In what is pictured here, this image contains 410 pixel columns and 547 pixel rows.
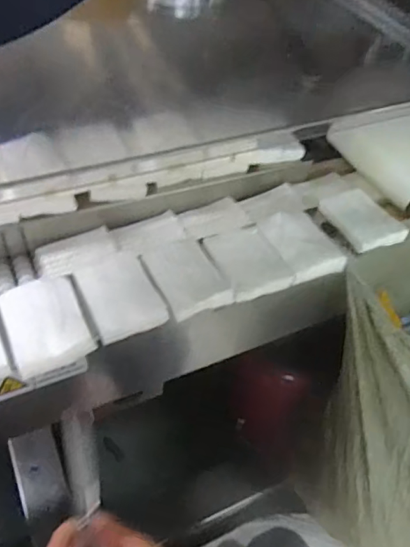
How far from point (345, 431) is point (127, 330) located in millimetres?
522

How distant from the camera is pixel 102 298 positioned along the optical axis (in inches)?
19.56

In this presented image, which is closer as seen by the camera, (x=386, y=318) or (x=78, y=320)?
(x=78, y=320)

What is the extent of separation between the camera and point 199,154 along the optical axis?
2.252 feet

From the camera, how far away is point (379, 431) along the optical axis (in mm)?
778

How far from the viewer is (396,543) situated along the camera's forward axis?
0.92 meters

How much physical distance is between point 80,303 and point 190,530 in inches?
38.10

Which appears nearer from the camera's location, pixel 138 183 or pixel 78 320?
pixel 78 320

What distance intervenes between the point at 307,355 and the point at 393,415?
0.54 meters

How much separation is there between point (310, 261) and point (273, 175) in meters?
0.22

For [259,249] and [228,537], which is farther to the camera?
[228,537]

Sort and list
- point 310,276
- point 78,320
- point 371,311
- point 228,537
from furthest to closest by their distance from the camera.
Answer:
point 228,537 > point 371,311 > point 310,276 > point 78,320

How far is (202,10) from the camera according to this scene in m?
0.56

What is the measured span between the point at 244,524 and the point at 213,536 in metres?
0.09

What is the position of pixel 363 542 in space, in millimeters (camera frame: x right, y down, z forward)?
(316, 536, 961)

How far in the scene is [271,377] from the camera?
129.9 centimetres

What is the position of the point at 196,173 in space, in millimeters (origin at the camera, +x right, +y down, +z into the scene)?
(-12, -145, 698)

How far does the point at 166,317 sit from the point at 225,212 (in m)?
0.26

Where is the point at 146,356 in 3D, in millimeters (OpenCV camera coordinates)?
(-128, 181, 1036)

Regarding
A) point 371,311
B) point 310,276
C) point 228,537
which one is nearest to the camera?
point 310,276

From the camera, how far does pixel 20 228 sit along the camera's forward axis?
27.23 inches

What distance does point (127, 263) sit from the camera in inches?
21.63

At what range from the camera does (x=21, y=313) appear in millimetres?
484
